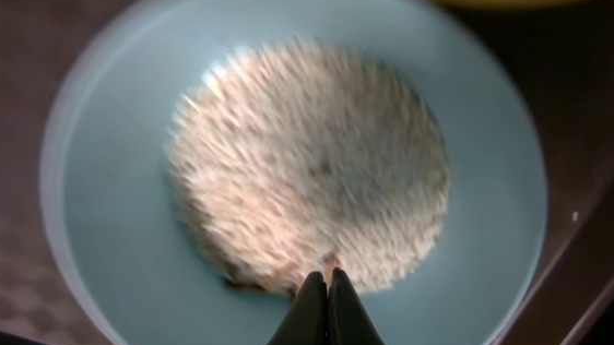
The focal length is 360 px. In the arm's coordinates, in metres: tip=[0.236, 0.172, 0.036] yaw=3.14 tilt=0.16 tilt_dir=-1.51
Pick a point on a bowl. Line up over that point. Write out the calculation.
Bowl: at (184, 323)
Spot straight below the gripper: (323, 244)
Offset right in the image: about -0.049 m
Offset up in the image: about -0.026 m
Image right, in the arm's axes = (cos(yaw), sin(yaw)) = (cos(3.14), sin(3.14)) = (-1.000, 0.002)
Image up, in the arm's axes = (-sin(yaw), cos(yaw)) = (-0.002, -1.000)
Move = offset right * image right + offset up * image up = -0.049 * (-1.000, 0.002) + (-0.026) * (-0.002, -1.000) = (0.049, 0.026) m
New position = tip + move = (0.236, 0.172) + (0.049, 0.026) = (0.285, 0.198) m
Length of the move = sqrt(0.049^2 + 0.026^2) = 0.055 m
Lined up already (within 0.02 m)? 0.055 >= 0.02, so no
